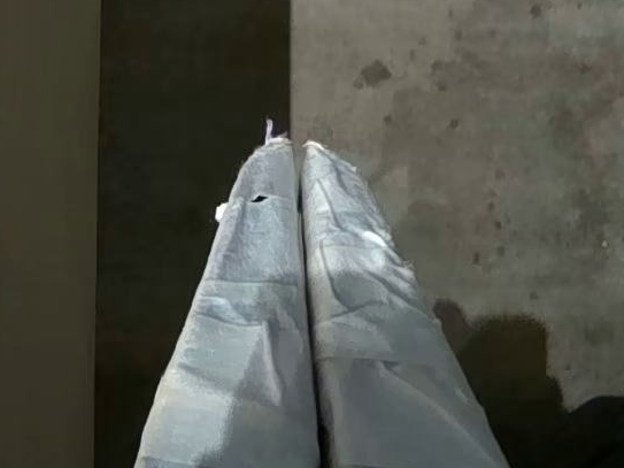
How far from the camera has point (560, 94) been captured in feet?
2.06

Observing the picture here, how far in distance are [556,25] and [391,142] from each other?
162 mm

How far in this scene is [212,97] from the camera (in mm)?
603

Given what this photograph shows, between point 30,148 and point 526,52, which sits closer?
point 30,148

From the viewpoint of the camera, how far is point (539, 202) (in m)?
0.63

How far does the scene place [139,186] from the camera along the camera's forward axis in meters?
0.60

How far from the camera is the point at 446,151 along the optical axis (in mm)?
621

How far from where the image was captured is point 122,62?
1.951 feet

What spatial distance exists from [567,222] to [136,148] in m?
0.35

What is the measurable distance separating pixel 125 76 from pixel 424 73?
0.797 ft

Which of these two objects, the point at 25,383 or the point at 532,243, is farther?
the point at 532,243

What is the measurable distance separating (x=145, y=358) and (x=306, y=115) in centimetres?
23.9

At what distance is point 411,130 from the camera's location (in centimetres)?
61.8

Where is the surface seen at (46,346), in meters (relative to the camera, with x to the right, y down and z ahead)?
(-0.104, 0.044, 0.284)

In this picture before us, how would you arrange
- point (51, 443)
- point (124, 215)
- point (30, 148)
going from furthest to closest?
point (124, 215)
point (51, 443)
point (30, 148)

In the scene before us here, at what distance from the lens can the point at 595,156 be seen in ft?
2.07

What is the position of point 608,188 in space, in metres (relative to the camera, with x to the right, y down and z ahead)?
(0.236, -0.037, 0.634)

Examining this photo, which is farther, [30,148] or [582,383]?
[582,383]

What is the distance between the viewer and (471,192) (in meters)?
0.62

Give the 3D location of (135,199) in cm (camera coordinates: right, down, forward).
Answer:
(-14.7, -2.7, 60.1)

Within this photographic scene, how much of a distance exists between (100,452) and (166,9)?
370 millimetres

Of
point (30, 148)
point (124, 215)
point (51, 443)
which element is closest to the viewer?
point (30, 148)

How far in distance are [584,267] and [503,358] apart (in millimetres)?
98
